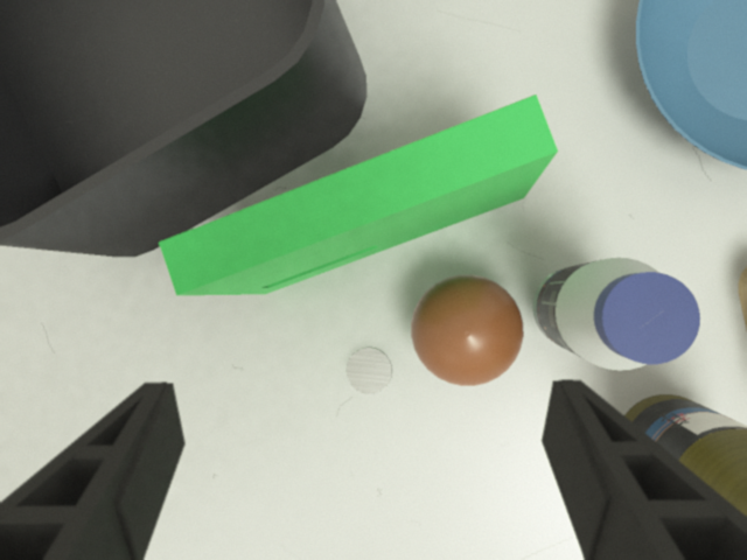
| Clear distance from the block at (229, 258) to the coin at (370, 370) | 4.7 cm |
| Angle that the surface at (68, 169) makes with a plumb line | 90° |
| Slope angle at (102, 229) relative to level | 90° |
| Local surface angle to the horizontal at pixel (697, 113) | 34° |
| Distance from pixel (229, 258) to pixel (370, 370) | 12.7 cm |
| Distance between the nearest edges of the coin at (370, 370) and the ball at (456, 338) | 2.5 cm |
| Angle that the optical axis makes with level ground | 82° |
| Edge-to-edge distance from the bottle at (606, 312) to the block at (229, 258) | 4.2 cm |
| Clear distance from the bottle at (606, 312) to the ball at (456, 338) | 0.9 cm |
